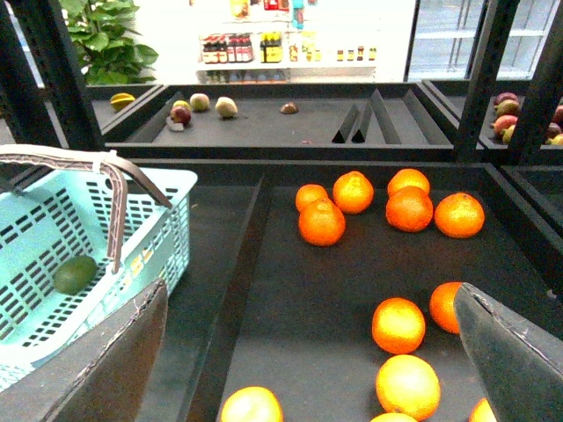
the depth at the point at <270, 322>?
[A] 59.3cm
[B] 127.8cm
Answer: [A] 59.3cm
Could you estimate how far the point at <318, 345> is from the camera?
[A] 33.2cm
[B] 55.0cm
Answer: [B] 55.0cm
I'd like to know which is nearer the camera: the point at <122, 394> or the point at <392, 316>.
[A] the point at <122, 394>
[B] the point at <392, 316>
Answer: [A] the point at <122, 394>
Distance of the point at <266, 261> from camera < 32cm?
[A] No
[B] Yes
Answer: [A] No
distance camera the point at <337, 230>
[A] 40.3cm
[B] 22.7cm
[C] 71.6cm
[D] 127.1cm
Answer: [C] 71.6cm
